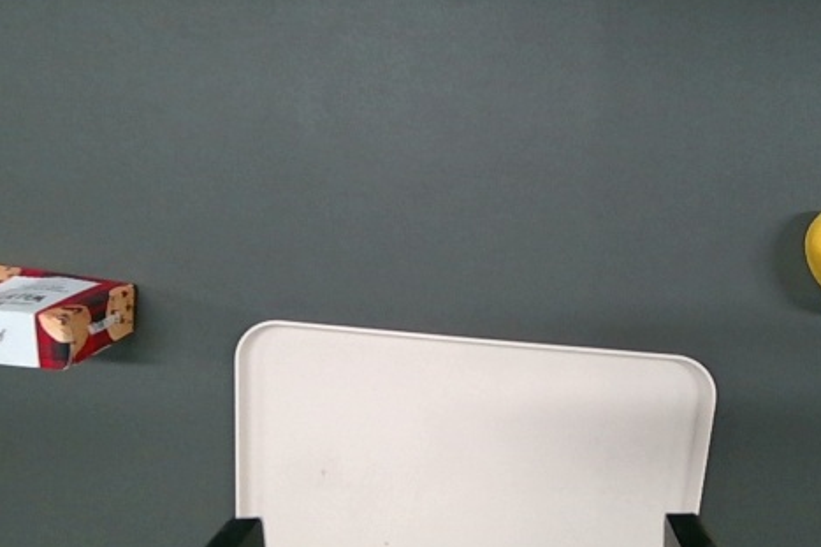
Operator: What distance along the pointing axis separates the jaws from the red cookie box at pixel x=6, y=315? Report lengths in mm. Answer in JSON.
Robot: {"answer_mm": 293}
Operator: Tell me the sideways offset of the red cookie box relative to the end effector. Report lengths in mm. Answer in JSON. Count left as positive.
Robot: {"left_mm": 322}
